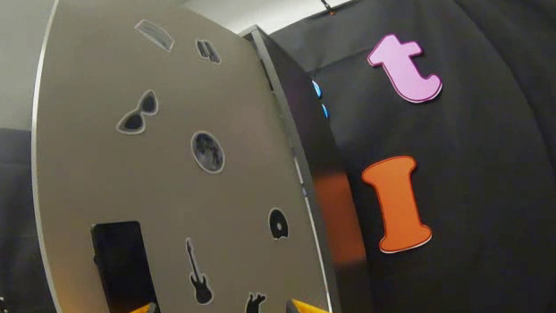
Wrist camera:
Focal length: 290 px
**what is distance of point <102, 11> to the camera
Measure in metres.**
0.191 metres.

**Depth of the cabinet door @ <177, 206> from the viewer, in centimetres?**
19.5 centimetres.

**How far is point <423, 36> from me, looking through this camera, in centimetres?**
83.1 centimetres.

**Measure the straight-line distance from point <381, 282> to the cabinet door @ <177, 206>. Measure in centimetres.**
81.9 centimetres.

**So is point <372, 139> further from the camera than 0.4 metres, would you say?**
Yep.

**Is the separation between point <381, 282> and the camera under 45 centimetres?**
Nope.

